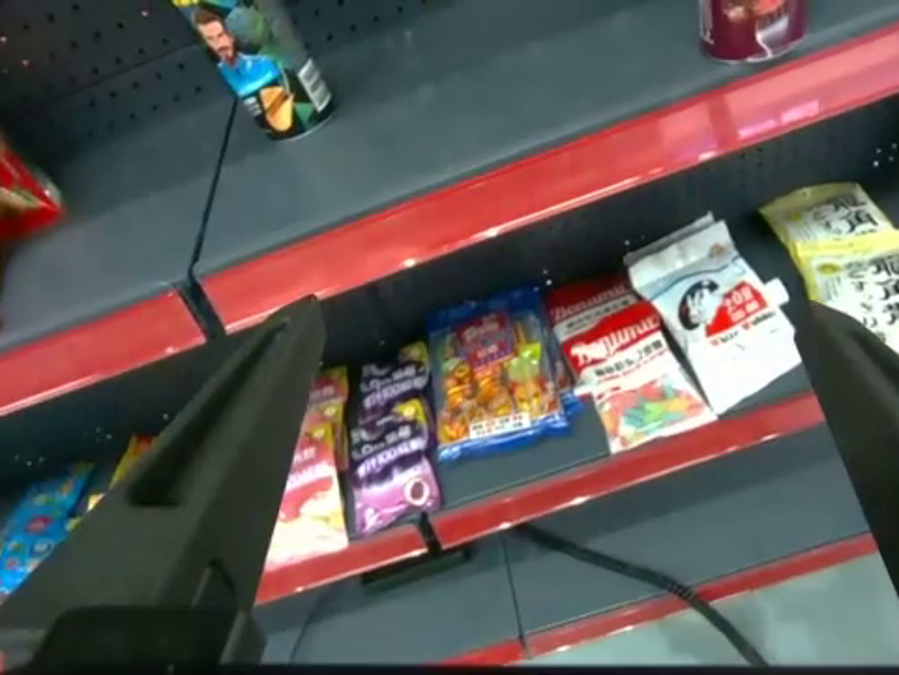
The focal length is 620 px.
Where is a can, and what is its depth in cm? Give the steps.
Position in the image: (753, 29)
Endpoints: (701, 30), (804, 30)
Span in the image = 804 - 701 = 103 px
Physical span ~ 6.1 cm
Distance = focal length * physical span / span in the image = 620 * 6.1 / 103 = 36.7 cm
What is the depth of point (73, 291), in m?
0.464
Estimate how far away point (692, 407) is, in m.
0.703
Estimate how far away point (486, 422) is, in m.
0.748
